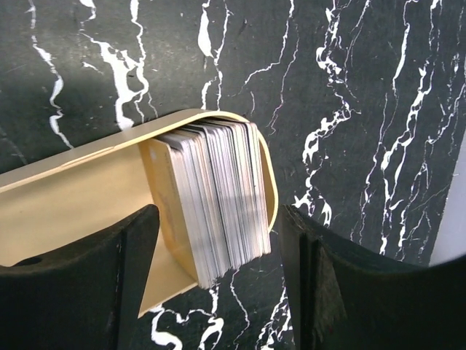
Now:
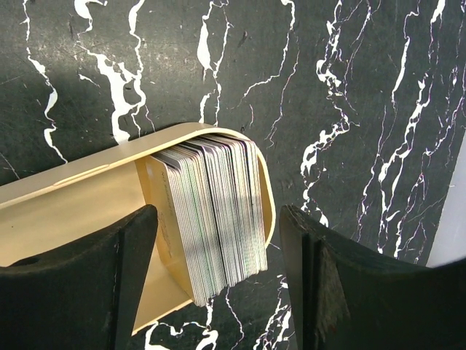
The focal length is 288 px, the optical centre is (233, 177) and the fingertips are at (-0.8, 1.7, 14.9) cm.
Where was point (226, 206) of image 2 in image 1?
[229, 188]
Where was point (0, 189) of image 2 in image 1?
[8, 173]
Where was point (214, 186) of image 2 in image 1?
[216, 167]
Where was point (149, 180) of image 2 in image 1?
[153, 163]
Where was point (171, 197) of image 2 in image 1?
[174, 178]
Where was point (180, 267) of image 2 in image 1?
[184, 253]
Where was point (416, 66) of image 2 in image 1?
[417, 53]
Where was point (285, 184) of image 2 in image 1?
[288, 172]
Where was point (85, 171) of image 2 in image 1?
[91, 153]
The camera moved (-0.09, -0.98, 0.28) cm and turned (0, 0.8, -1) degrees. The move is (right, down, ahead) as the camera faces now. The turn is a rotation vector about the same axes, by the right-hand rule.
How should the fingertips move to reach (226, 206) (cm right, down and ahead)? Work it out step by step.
Match in image 1: (229, 188)
Lens distortion: small
Without the rotation = (229, 188) rotated by (0, -0.8, 1) degrees = (225, 188)
Disparity in y = 188 − 206 = -18 px
Pixels from centre = 188 − 177 = 11 px
Depth = (focal length × move down − pixels from centre × move ahead) / disparity = (288 × (-0.98) − 11 × 0.28) / (-18) = (-282.24 − 3.08) / (-18) = -285.32 / (-18) = 15.9 cm
Right of the camera = (x − centre x) × depth / focal length = (226 − 233) × 15.9 / 288 = -0.4 cm
Down from the camera = (y − centre y) × depth / focal length = (206 − 177) × 15.9 / 288 = 1.6 cm
From the fingertips = (right, down, depth) − fingertips = (-0.4, 1.6, 15.9) − (-0.8, 1.7, 14.9) = (0.4, -0.1, 1.0) cm
Is that point where the fingertips would close? maybe
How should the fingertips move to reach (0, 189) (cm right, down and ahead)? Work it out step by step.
Match in image 1: (8, 173)
Lens distortion: small
Without the rotation = (8, 173) rotated by (0, -0.8, 1) degrees = (2, 169)
Disparity in y = 169 − 189 = -20 px
Pixels from centre = 169 − 177 = -8 px
Depth = (focal length × move down − pixels from centre × move ahead) / disparity = (288 × (-0.98) − (-8) × 0.28) / (-20) = (-282.24 − (-2.24)) / (-20) = -280 / (-20) = 14.0 cm
Right of the camera ≈ -11.5 cm
Down from the camera ≈ 0.6 cm
From the fingertips = (right, down, depth) − fingertips = (-11.5, 0.6, 14.0) − (-0.8, 1.7, 14.9) = (-10.7, -1.1, -0.9) cm
Is that point where the fingertips would close? no
